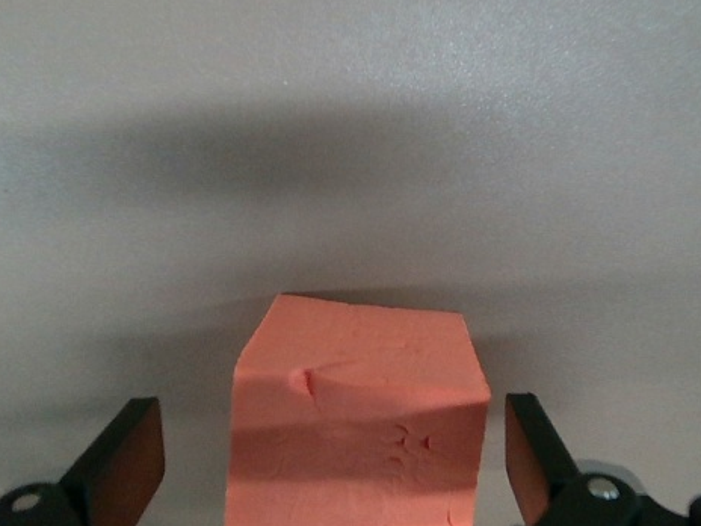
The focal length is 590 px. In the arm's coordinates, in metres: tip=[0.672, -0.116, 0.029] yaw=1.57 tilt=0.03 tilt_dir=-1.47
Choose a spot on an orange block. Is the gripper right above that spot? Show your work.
Orange block: pixel (358, 422)
Where the gripper would land: (335, 408)
Gap right in the image: about 0.007 m
Gap up in the image: about 0.008 m (as if seen from straight overhead; perspective puts the point's pixel below the landing spot)
Image right, in the arm's axes = (cos(yaw), sin(yaw)) = (cos(1.57), sin(1.57)) = (0.001, 1.000)
Image up, in the arm's axes = (-sin(yaw), cos(yaw)) = (-1.000, 0.001)
Move = gap right * image right + gap up * image up = 0.007 * (0.001, 1.000) + 0.008 * (-1.000, 0.001) = (-0.008, 0.007) m
New position = tip + move = (0.672, -0.116) + (-0.008, 0.007) = (0.664, -0.109) m
Length of the move = sqrt((-0.008)^2 + 0.007^2) = 0.011 m
Lined up (within 0.02 m)? 0.011 < 0.02, so yes
